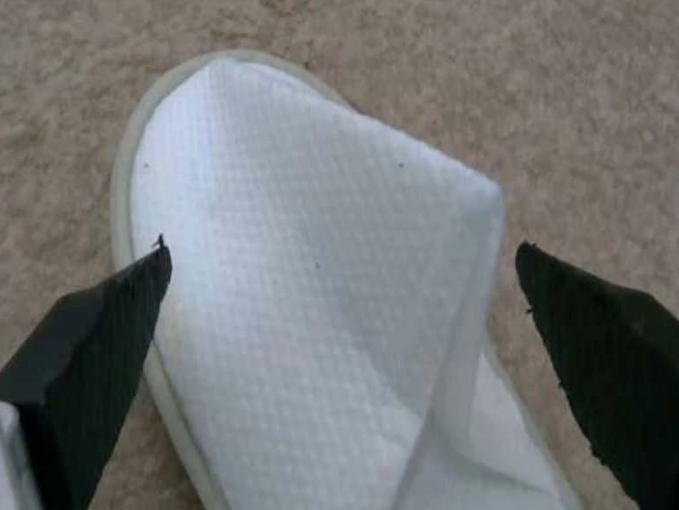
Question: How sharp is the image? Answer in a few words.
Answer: Slightly soft and low-resolution

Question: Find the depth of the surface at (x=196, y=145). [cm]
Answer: approx. 15.3 centimetres

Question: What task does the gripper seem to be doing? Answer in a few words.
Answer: Picking up or placing a slipper

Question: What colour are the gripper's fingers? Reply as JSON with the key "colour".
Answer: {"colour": "black"}

